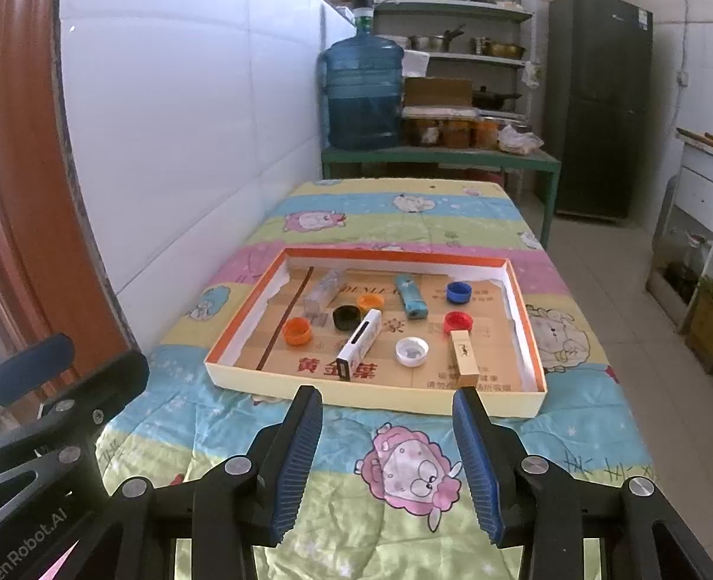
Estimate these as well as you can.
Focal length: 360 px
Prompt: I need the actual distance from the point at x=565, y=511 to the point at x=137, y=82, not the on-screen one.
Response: They're about 0.490m apart.

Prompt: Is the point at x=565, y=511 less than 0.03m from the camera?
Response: no

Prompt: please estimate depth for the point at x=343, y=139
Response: Approximately 1.175m.

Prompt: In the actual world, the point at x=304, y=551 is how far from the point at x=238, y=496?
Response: That's roughly 0.181m.

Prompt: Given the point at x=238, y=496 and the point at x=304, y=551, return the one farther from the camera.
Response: I think the point at x=304, y=551.

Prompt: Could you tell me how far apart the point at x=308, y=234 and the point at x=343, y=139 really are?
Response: Best guess: 0.700m.

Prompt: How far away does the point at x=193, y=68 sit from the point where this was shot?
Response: Maybe 0.418m.

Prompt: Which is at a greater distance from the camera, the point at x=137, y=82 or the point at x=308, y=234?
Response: The point at x=308, y=234 is the more distant one.

